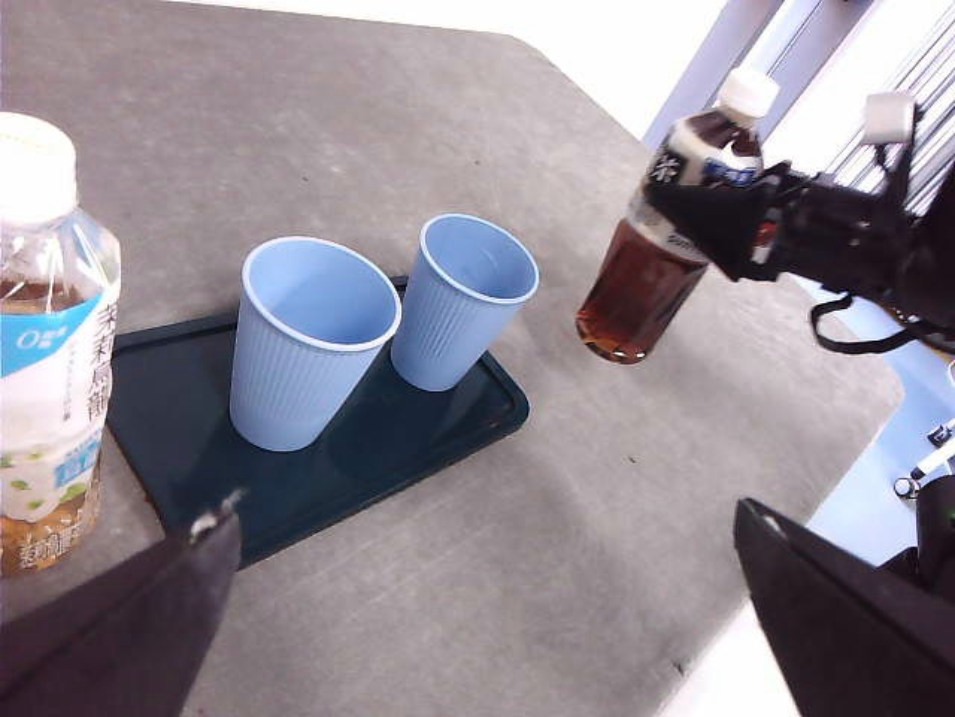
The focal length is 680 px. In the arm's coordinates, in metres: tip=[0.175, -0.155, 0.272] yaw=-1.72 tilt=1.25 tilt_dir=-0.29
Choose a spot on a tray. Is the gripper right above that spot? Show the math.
Tray: at (393, 433)
Going straight down, the gripper lands: below the picture
Error right in the picture ≈ 0.026 m
Error up in the picture ≈ 0.239 m
Picture right, in the arm's axes = (cos(yaw), sin(yaw)) = (cos(-1.72), sin(-1.72)) = (-0.149, -0.989)
Picture up, in the arm's axes = (-sin(yaw), cos(yaw)) = (0.989, -0.149)
Move = error right · picture right + error up · picture up = 0.026 · (-0.149, -0.989) + 0.239 · (0.989, -0.149) = (0.232, -0.061) m
New position = tip + move = (0.175, -0.155) + (0.232, -0.061) = (0.407, -0.216) m
Distance to move = √(0.232² + (-0.061)²) = 0.240 m
Lined up (within 0.02 m)? 0.240 ≥ 0.02, so no
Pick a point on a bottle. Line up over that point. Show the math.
Bottle: at (57, 254)
Going straight down, the gripper lands: below the picture
Error right in the picture ≈ -0.121 m
Error up in the picture ≈ 0.107 m
Picture right, in the arm's axes = (cos(yaw), sin(yaw)) = (cos(-1.72), sin(-1.72)) = (-0.149, -0.989)
Picture up, in the arm's axes = (-sin(yaw), cos(yaw)) = (0.989, -0.149)
Move = error right · picture right + error up · picture up = -0.121 · (-0.149, -0.989) + 0.107 · (0.989, -0.149) = (0.124, 0.104) m
New position = tip + move = (0.175, -0.155) + (0.124, 0.104) = (0.299, -0.051) m
Distance to move = √(0.124² + 0.104²) = 0.162 m
Lined up already (within 0.02 m)? 0.162 ≥ 0.02, so no
